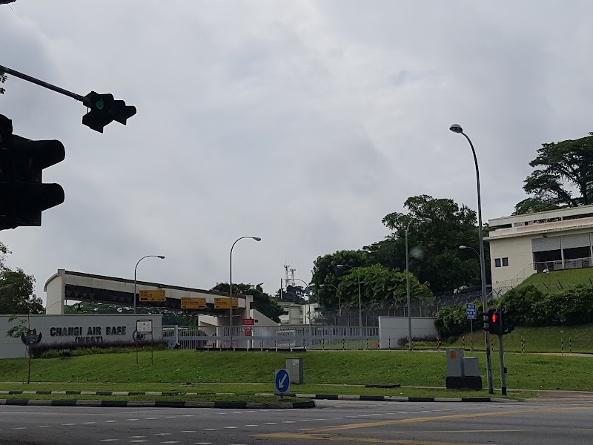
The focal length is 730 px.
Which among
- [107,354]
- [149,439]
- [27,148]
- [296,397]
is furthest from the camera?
[107,354]

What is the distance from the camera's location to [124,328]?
59.0m

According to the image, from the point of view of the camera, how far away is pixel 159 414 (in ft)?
66.0

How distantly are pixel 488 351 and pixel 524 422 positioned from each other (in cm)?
1147

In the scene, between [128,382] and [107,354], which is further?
[107,354]

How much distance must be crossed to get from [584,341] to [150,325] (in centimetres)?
3271

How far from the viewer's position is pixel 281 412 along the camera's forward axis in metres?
19.8

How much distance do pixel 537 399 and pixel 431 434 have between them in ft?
46.1

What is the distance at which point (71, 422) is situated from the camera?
1778cm

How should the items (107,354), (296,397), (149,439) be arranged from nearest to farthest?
(149,439) < (296,397) < (107,354)

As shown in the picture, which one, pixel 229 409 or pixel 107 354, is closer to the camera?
pixel 229 409

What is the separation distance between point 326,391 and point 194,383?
380 inches

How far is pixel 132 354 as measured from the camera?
48.5 metres

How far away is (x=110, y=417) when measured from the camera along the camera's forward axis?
1931 centimetres

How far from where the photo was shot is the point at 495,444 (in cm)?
1162

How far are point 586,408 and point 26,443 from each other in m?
15.0

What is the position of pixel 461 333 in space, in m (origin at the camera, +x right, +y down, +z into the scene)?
(14.45, 9.71, 63.88)

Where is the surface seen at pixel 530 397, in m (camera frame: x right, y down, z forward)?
(8.51, 6.35, 26.52)

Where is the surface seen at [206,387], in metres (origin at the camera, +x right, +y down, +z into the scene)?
(-4.00, 7.33, 32.41)

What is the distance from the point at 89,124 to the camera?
9.97 metres

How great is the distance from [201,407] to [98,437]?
906 cm

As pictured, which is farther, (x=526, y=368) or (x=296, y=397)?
(x=526, y=368)

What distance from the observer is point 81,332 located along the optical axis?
57.0 metres
